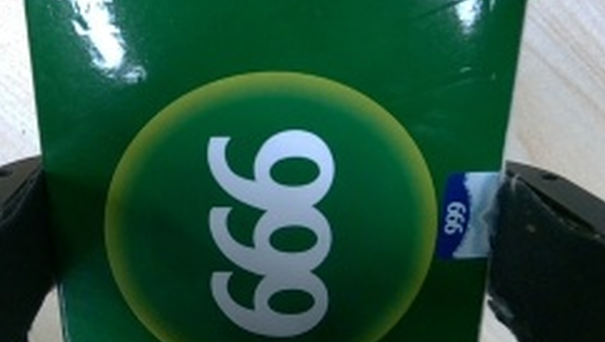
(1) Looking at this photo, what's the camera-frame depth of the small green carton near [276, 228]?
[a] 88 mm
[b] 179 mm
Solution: a
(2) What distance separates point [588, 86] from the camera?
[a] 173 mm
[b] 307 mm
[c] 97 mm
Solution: a
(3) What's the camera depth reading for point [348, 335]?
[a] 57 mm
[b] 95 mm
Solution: b
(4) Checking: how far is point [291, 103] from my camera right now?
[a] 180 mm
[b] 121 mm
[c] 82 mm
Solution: c
